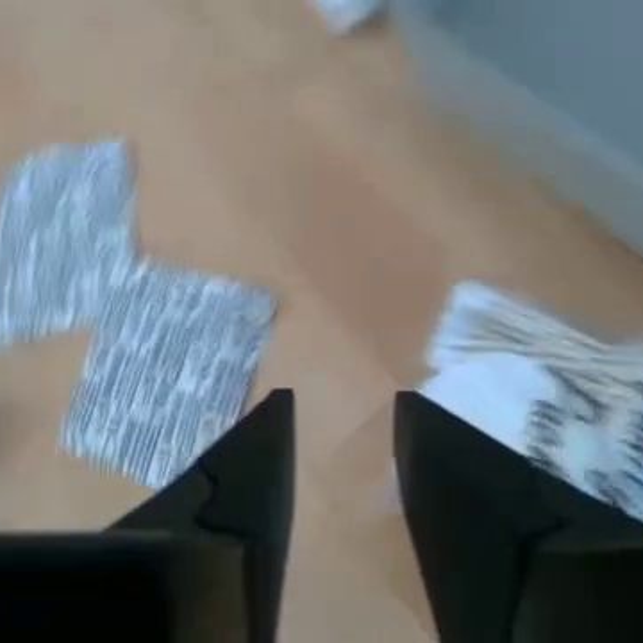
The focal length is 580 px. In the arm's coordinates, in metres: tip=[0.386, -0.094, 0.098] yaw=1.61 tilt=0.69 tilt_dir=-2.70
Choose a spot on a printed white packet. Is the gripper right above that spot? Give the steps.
Printed white packet: at (558, 400)
Spot straight below the gripper: (418, 447)
Offset right in the image ≈ 0.048 m
Offset up in the image ≈ 0.014 m
Image right, in the arm's axes = (cos(yaw), sin(yaw)) = (cos(1.61), sin(1.61)) = (-0.039, 0.999)
Image up, in the arm's axes = (-sin(yaw), cos(yaw)) = (-0.999, -0.039)
Move = offset right · image right + offset up · image up = 0.048 · (-0.039, 0.999) + 0.014 · (-0.999, -0.039) = (-0.016, 0.047) m
New position = tip + move = (0.386, -0.094) + (-0.016, 0.047) = (0.370, -0.047) m
Length of the move = √((-0.016)² + 0.047²) = 0.050 m
Lined up (within 0.02 m)? 0.050 ≥ 0.02, so no
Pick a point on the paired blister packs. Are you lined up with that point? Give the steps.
Paired blister packs: at (129, 338)
Spot straight below the gripper: (418, 447)
Offset right in the image ≈ -0.123 m
Offset up in the image ≈ 0.049 m
Image right, in the arm's axes = (cos(yaw), sin(yaw)) = (cos(1.61), sin(1.61)) = (-0.039, 0.999)
Image up, in the arm's axes = (-sin(yaw), cos(yaw)) = (-0.999, -0.039)
Move = offset right · image right + offset up · image up = -0.123 · (-0.039, 0.999) + 0.049 · (-0.999, -0.039) = (-0.044, -0.125) m
New position = tip + move = (0.386, -0.094) + (-0.044, -0.125) = (0.342, -0.219) m
Length of the move = √((-0.044)² + (-0.125)²) = 0.133 m
Lined up (within 0.02 m)? 0.133 ≥ 0.02, so no
